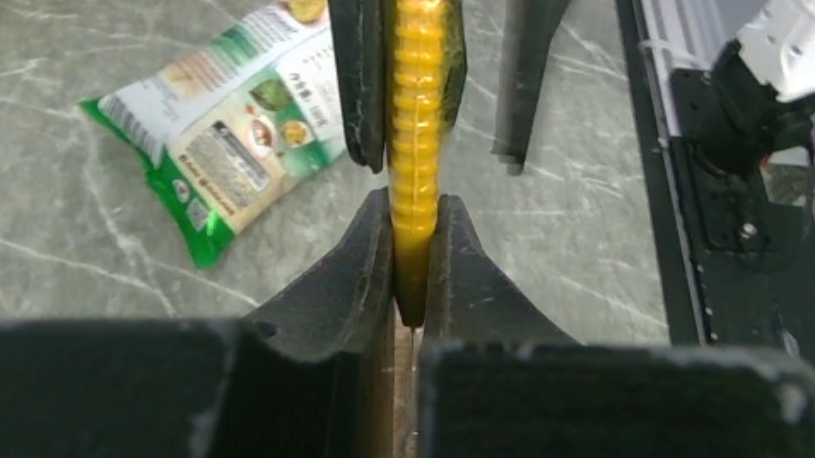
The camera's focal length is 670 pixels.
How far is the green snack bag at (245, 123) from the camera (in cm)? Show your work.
Actual size ≈ 13.1 cm
Endpoints: (205, 48), (284, 194)
Apparent size = √((284 - 205)² + (194 - 48)²) = 166 px
Distance from the camera = focal length × actual size / apparent size = 670 × 13.1 / 166 = 52.9 cm
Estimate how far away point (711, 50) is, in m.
0.721
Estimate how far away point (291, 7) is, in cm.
55.3
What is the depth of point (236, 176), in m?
0.495
